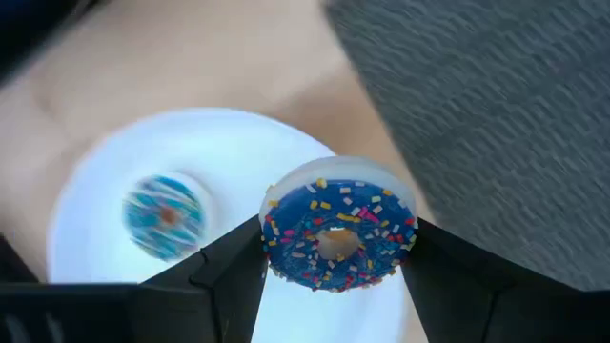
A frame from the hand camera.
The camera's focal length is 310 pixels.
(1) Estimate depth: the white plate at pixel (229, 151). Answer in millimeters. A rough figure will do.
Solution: 150 mm
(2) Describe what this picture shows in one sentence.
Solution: A black gripper holds a small blue donut with colorful sprinkles above a white plate, where another blue and white donut is lying.
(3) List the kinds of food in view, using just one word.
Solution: Donuts
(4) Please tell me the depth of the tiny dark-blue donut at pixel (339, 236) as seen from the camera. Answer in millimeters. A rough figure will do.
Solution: 90 mm
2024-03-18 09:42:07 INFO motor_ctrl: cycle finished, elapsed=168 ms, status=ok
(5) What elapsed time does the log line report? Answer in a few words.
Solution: 168 ms
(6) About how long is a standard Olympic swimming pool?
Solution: A standard Olympic swimming pool is 50 meters long.
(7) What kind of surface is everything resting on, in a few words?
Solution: A light tan surface with a dark gray mat
